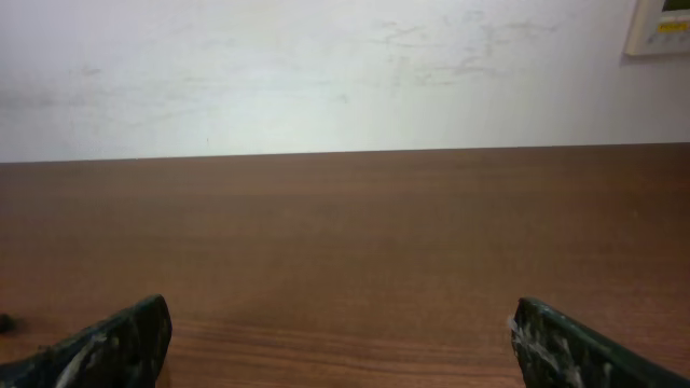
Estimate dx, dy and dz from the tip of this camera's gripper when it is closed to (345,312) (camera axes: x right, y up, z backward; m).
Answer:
(0.003, -0.073, -0.221)

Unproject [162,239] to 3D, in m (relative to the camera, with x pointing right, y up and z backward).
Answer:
(-0.228, -0.060, -0.442)

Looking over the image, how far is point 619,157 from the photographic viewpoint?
1.712 feet

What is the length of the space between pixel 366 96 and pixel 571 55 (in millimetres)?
308

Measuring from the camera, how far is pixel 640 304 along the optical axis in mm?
294

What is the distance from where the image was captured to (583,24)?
48.8 cm

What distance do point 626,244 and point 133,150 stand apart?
0.794 metres

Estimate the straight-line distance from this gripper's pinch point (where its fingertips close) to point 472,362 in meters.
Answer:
0.217

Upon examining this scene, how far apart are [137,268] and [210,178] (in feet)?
0.731

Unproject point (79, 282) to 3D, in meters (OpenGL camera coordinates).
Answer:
(-0.290, -0.100, -0.383)

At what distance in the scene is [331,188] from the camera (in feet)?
1.710

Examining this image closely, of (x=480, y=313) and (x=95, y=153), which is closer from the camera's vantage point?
(x=480, y=313)

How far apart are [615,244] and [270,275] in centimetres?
36.2

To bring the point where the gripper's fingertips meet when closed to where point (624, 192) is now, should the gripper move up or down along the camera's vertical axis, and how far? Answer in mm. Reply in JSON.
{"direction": "up", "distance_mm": 35}

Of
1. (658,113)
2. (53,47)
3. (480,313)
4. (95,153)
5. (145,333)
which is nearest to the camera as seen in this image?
(145,333)

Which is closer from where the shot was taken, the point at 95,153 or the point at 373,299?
the point at 373,299

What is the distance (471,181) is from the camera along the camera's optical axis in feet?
1.641

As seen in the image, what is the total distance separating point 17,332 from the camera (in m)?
0.329

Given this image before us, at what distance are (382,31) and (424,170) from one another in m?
0.220

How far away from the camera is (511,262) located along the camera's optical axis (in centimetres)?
35.2

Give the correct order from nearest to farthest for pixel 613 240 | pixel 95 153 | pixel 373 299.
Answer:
pixel 373 299 < pixel 613 240 < pixel 95 153

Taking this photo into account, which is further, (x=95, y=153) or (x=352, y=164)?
(x=95, y=153)

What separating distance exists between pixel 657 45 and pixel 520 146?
21.3 cm

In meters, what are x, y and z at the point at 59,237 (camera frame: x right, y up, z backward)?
(-0.382, -0.061, -0.468)

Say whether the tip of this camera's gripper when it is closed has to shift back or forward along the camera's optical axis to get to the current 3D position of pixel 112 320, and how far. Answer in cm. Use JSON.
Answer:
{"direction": "back", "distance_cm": 2.0}

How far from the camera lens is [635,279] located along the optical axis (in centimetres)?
31.8

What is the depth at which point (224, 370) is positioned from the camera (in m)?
0.276
